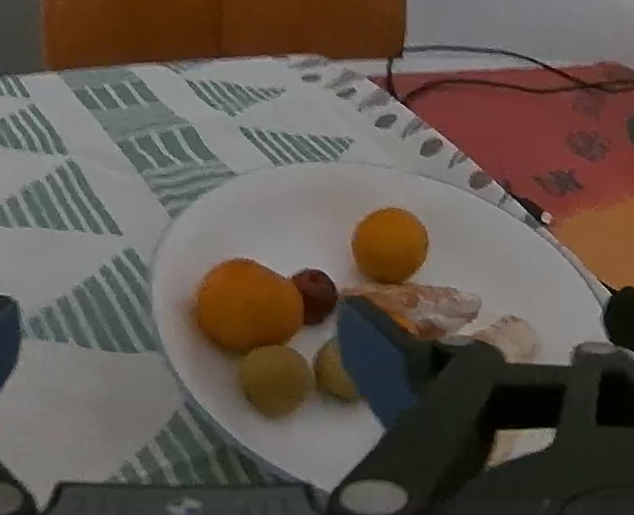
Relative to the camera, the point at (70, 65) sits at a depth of 24 inches.
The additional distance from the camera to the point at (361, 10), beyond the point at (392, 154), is 14 inches.
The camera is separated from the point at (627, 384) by 4 inches.
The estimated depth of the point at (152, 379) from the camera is 10 inches.
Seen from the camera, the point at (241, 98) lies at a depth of 19 inches.
